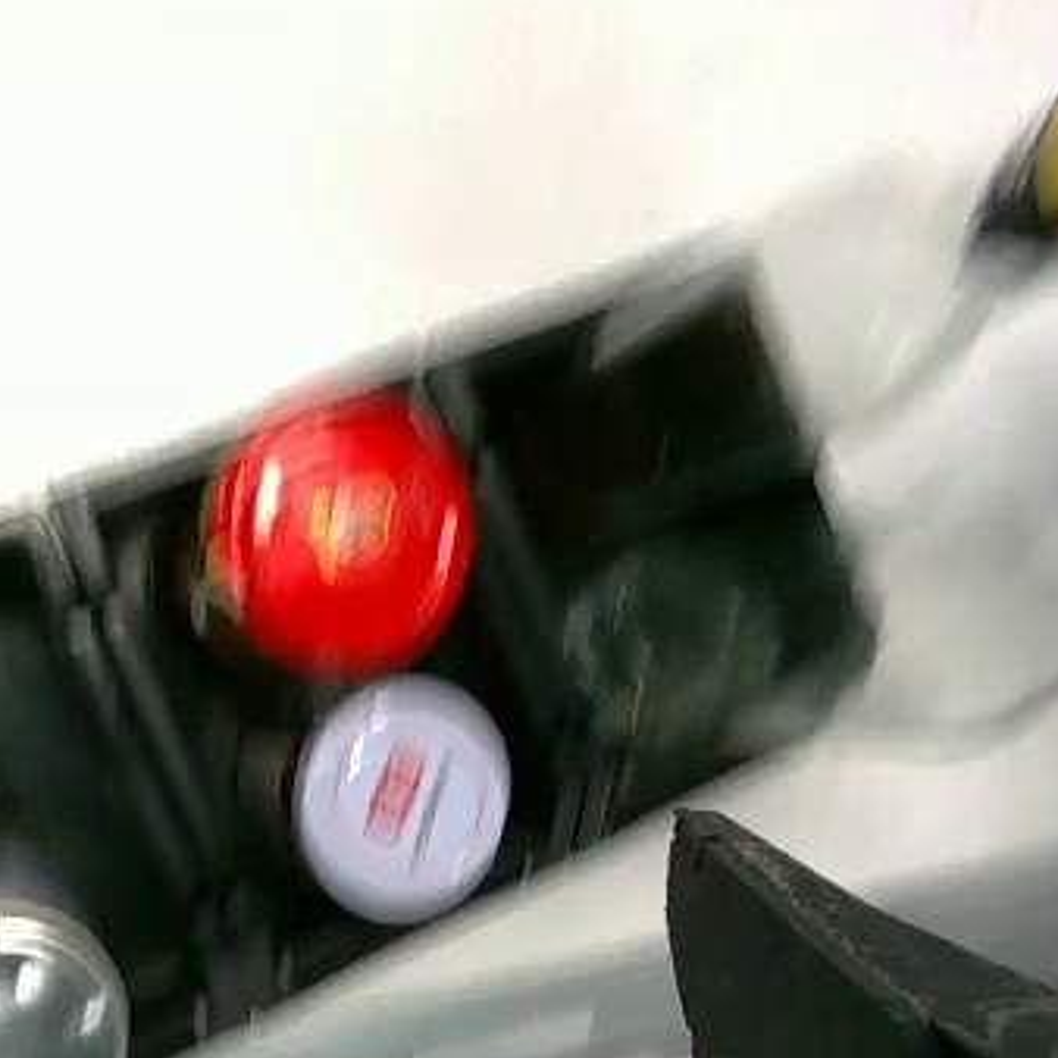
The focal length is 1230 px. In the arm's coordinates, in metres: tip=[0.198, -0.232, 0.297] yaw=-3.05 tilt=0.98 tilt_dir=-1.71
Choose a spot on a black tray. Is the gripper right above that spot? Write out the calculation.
Black tray: at (120, 746)
Going straight down, the gripper lands at: (110, 798)
Error right in the image: about 0.001 m
Error up in the image: about 0.015 m
Image right, in the arm's axes = (cos(yaw), sin(yaw)) = (cos(-3.05), sin(-3.05)) = (-0.996, -0.091)
Image up, in the arm's axes = (-sin(yaw), cos(yaw)) = (0.091, -0.996)
Move = error right * image right + error up * image up = 0.001 * (-0.996, -0.091) + 0.015 * (0.091, -0.996) = (0.000, -0.015) m
Target = tip + move = (0.198, -0.232) + (0.000, -0.015) = (0.198, -0.247) m
Distance to move = sqrt(0.000^2 + (-0.015)^2) = 0.015 m
Lined up (within 0.02 m)? 0.015 < 0.02, so yes
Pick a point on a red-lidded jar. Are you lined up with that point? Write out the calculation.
Red-lidded jar: at (330, 558)
Going straight down, the gripper lands at: (110, 798)
Error right in the image: about 0.042 m
Error up in the image: about 0.058 m
Image right, in the arm's axes = (cos(yaw), sin(yaw)) = (cos(-3.05), sin(-3.05)) = (-0.996, -0.091)
Image up, in the arm's axes = (-sin(yaw), cos(yaw)) = (0.091, -0.996)
Move = error right * image right + error up * image up = 0.042 * (-0.996, -0.091) + 0.058 * (0.091, -0.996) = (-0.037, -0.062) m
Target = tip + move = (0.198, -0.232) + (-0.037, -0.062) = (0.161, -0.294) m
Distance to move = sqrt((-0.037)^2 + (-0.062)^2) = 0.072 m
Lined up (within 0.02 m)? 0.072 >= 0.02, so no
